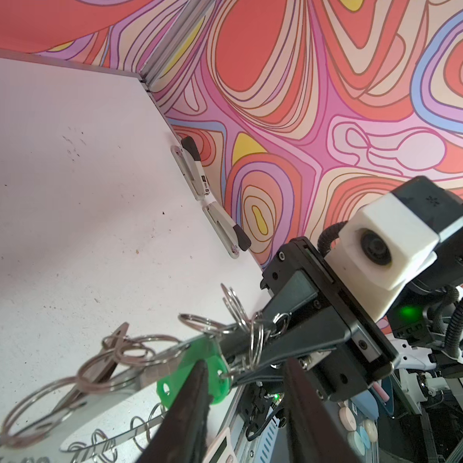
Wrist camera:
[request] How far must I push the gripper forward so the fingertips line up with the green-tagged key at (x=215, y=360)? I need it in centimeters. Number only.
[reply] 1.3
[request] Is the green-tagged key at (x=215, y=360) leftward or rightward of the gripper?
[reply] left
